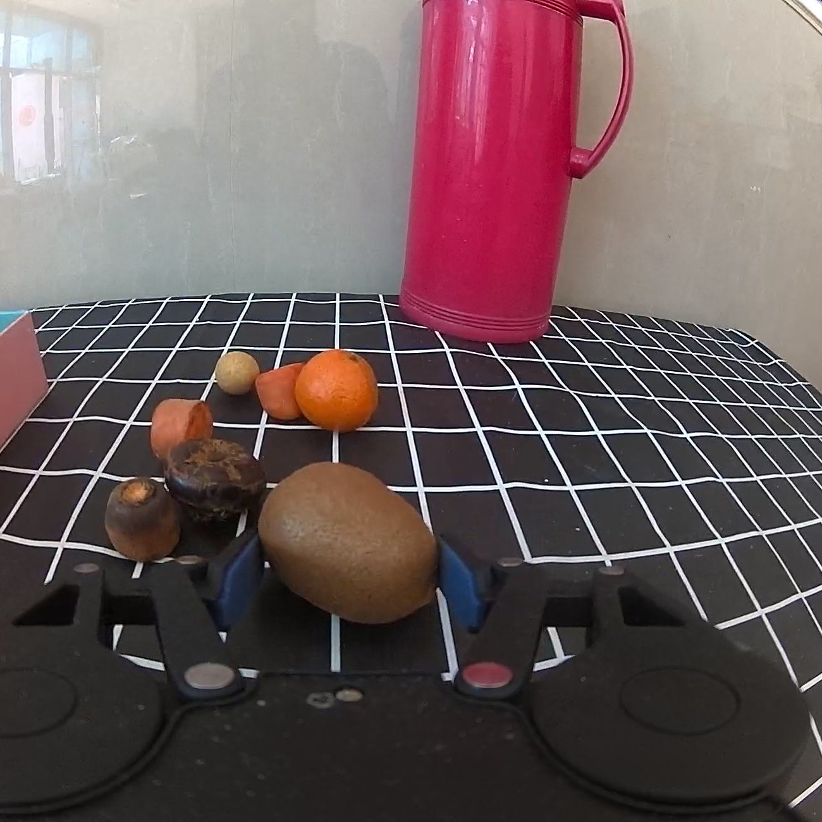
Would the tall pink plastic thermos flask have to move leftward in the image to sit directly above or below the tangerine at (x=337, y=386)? yes
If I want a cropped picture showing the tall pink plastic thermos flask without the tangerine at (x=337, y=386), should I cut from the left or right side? left
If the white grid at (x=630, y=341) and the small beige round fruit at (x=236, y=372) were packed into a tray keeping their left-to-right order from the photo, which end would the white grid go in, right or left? right
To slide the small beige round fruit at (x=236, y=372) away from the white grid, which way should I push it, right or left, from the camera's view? left
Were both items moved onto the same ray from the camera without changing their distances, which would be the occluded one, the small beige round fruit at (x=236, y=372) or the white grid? the white grid
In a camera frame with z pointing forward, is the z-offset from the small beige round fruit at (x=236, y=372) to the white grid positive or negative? positive
